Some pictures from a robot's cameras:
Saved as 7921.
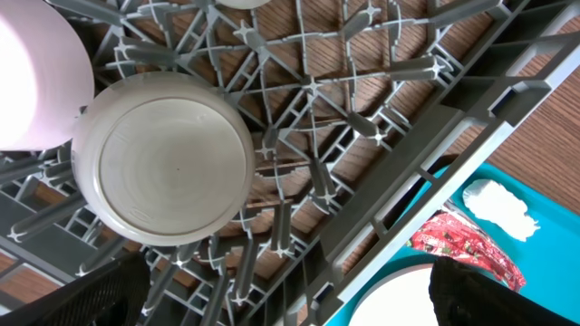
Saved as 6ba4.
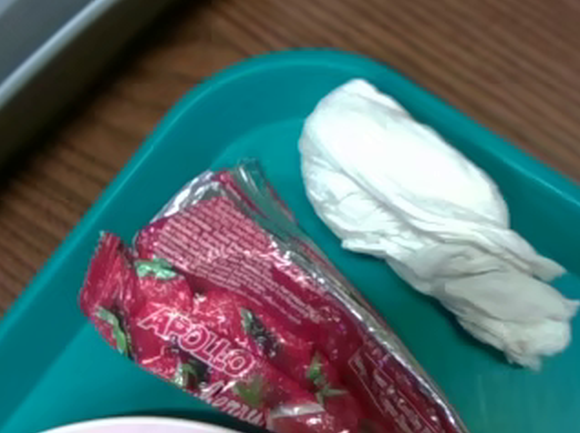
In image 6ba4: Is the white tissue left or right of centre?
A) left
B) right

B

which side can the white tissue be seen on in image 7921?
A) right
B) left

A

